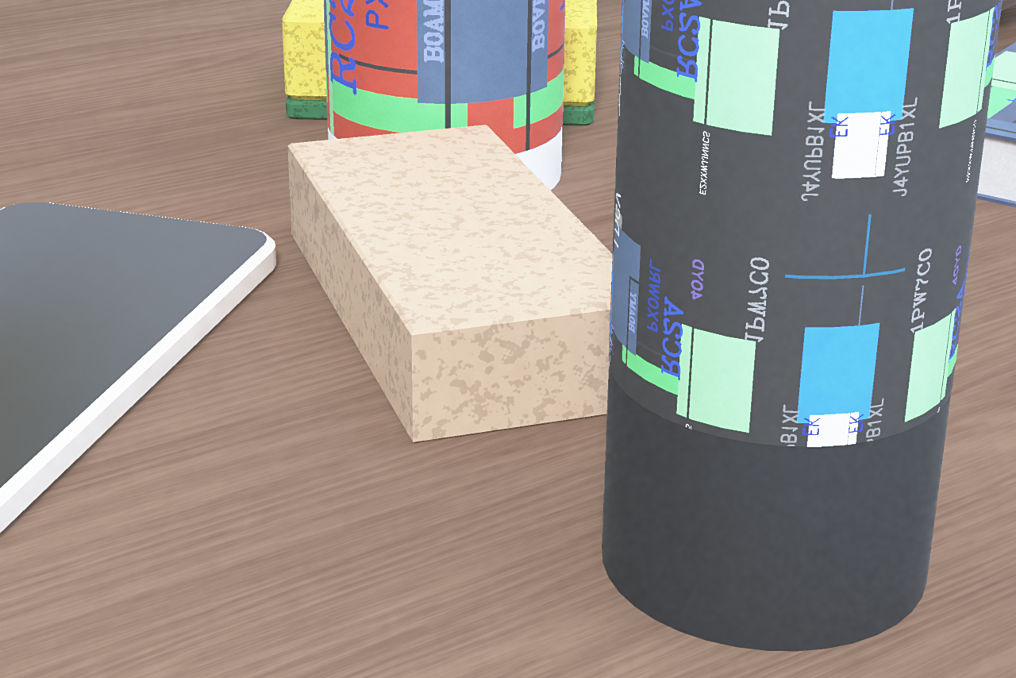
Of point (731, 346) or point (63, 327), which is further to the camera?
point (63, 327)

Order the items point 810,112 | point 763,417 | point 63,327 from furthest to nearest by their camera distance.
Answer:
point 63,327 > point 763,417 > point 810,112

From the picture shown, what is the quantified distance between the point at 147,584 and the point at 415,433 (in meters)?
0.070

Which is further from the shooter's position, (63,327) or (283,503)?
(63,327)

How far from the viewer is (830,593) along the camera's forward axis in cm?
31.0

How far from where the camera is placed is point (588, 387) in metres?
0.387

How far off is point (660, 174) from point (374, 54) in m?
0.207

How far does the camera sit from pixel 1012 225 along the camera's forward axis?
493 millimetres

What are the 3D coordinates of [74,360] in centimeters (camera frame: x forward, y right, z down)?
(39.4, -9.3, 0.5)

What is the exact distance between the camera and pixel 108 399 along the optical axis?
38.1 cm

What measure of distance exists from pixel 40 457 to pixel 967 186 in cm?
18.3

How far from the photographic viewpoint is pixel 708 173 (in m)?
0.283

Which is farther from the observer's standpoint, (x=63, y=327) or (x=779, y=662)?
(x=63, y=327)

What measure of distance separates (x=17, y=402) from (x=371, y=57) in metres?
0.152

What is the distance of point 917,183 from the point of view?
282 millimetres

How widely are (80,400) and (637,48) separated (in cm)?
15.2

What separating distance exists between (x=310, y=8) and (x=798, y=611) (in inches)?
12.17

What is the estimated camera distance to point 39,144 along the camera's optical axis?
543mm

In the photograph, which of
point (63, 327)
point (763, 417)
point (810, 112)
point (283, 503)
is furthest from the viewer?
point (63, 327)

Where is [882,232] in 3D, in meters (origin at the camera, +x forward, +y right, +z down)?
(0.283, 0.058, -0.016)

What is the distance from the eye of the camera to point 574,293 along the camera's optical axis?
386 millimetres

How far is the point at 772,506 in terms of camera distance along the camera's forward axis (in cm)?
30.2

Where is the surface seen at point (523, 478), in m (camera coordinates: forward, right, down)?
(0.367, 0.003, 0.028)
